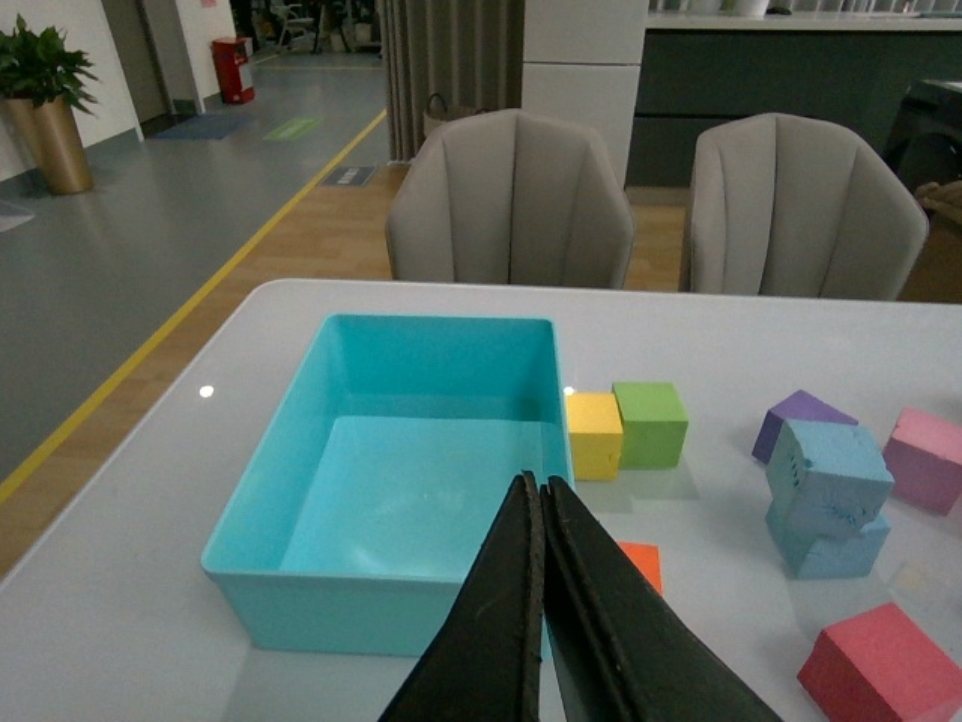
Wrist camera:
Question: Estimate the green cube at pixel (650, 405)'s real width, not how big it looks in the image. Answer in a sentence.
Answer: The breadth of the green cube at pixel (650, 405) is about 59 millimetres.

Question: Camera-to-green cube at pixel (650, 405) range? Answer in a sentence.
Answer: The photo places the green cube at pixel (650, 405) at a depth of 552 millimetres.

